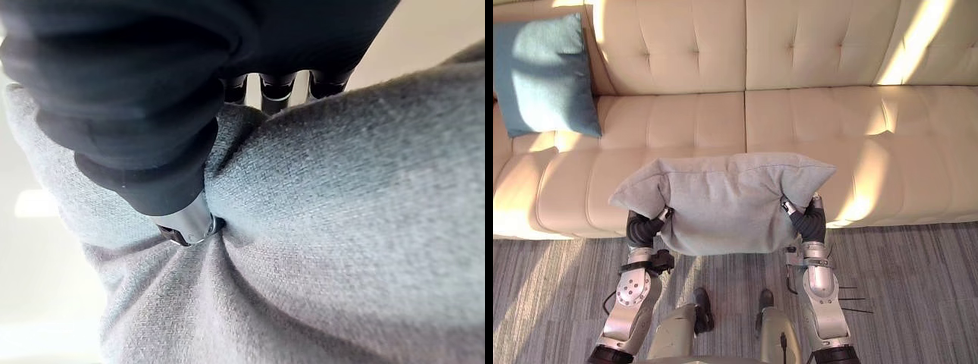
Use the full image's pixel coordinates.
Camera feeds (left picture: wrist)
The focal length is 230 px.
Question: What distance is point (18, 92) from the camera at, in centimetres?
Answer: 9.6 centimetres.

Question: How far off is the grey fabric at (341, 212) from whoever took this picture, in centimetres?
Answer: 5.8 centimetres.

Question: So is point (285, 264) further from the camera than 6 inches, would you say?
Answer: No.

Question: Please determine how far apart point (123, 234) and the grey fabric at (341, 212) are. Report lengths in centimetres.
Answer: 9.8 centimetres.

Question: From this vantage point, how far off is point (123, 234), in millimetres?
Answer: 110 millimetres.

